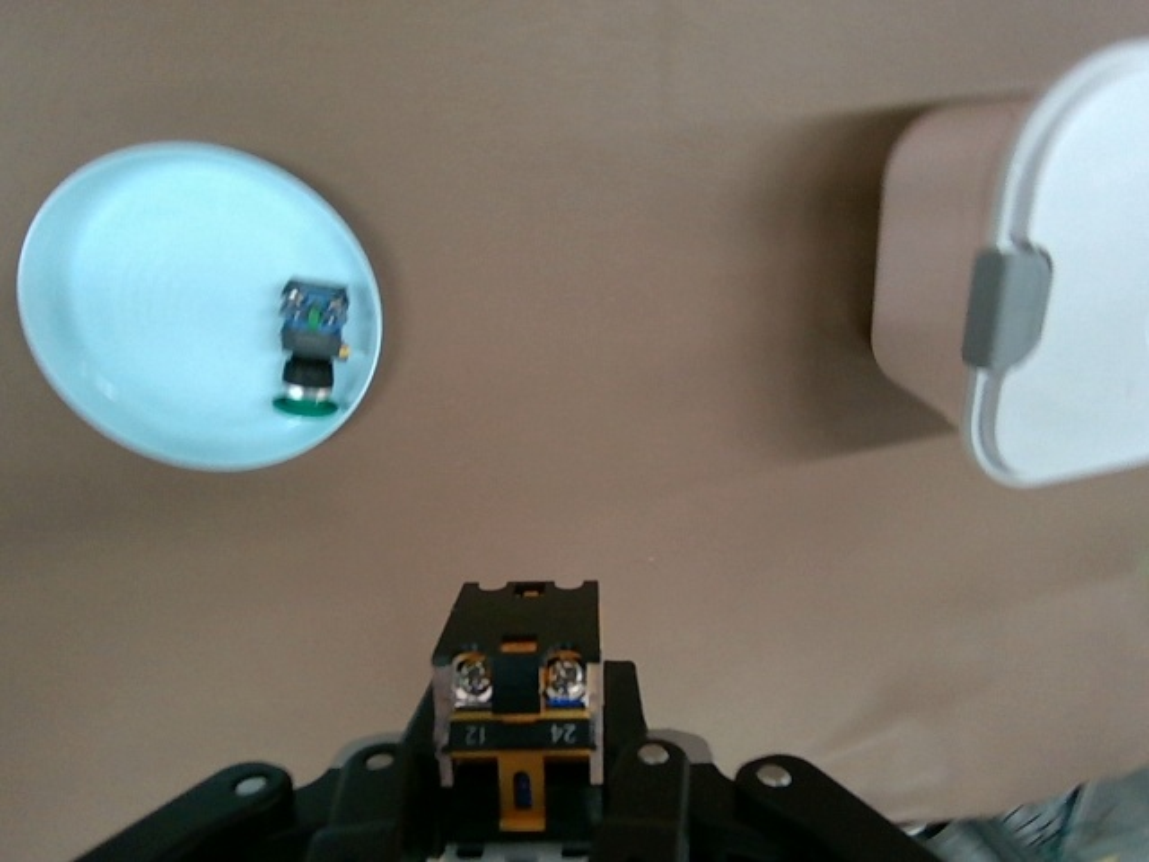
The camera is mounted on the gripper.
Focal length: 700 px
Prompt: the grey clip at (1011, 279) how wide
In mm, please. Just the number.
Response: 37

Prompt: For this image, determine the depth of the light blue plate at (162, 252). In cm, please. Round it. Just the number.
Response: 39

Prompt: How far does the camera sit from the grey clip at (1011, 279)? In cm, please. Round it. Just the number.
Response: 35

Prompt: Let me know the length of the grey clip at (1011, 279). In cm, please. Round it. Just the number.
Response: 6

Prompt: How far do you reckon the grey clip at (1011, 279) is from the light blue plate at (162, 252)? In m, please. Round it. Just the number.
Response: 0.45

